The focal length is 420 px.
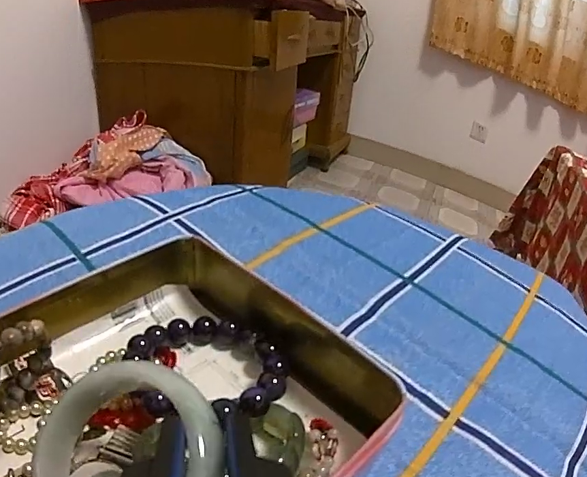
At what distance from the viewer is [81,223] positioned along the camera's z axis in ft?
0.940

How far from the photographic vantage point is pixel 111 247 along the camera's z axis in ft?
0.881

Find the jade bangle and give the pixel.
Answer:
[127, 451]

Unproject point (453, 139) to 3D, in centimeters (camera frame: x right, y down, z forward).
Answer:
(83.1, -52.9, 200.7)

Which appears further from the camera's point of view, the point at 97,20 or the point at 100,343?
the point at 97,20

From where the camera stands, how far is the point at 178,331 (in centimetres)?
20.7

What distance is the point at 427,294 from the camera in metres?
0.273

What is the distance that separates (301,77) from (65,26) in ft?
3.286

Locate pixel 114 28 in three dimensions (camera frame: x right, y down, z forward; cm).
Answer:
(-50.0, -68.2, 110.1)

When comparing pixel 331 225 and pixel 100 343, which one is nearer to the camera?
pixel 100 343

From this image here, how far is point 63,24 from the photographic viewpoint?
102.8 centimetres

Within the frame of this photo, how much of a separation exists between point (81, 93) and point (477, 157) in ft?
5.907

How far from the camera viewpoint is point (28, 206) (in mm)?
962

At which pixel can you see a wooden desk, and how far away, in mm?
(207, 76), 1085 mm

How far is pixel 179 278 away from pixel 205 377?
6.4cm

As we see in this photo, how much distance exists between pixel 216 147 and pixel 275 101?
0.233 meters

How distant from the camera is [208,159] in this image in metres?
1.225

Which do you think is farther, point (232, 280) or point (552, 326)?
point (552, 326)

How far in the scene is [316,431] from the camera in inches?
6.71
